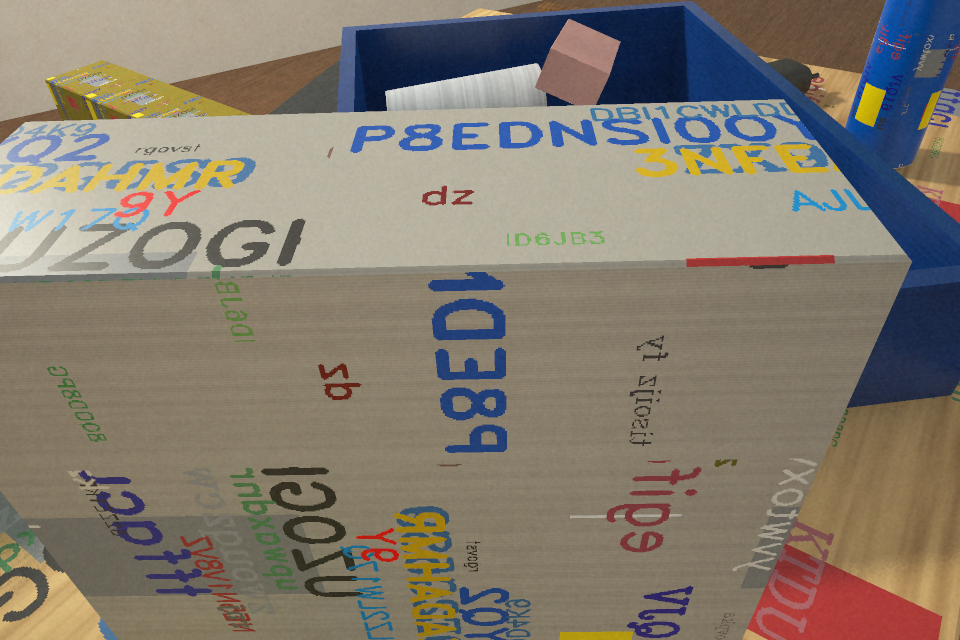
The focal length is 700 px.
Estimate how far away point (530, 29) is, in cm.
59.3
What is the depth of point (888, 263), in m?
0.106
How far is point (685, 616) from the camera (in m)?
0.178
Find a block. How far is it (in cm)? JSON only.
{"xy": [578, 64], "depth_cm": 46.3}
